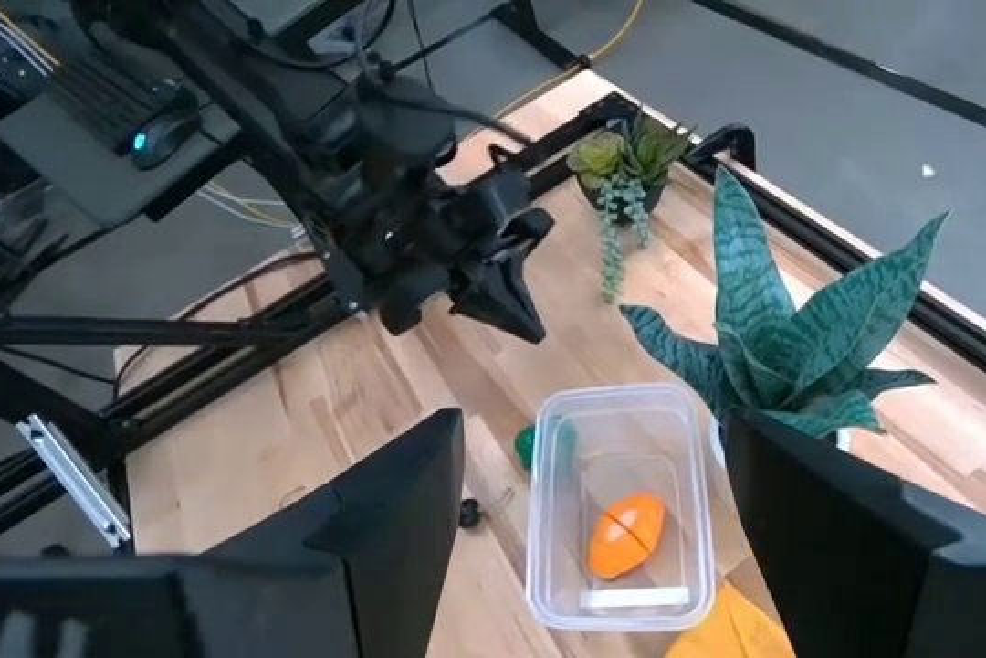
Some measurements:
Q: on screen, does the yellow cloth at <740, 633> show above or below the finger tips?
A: below
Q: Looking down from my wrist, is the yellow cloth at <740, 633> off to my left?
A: no
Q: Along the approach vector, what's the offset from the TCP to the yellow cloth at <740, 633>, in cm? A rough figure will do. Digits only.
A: 21
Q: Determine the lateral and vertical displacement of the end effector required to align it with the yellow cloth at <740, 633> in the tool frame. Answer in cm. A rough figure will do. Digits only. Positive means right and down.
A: [12, 28]
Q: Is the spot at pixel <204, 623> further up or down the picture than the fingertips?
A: down
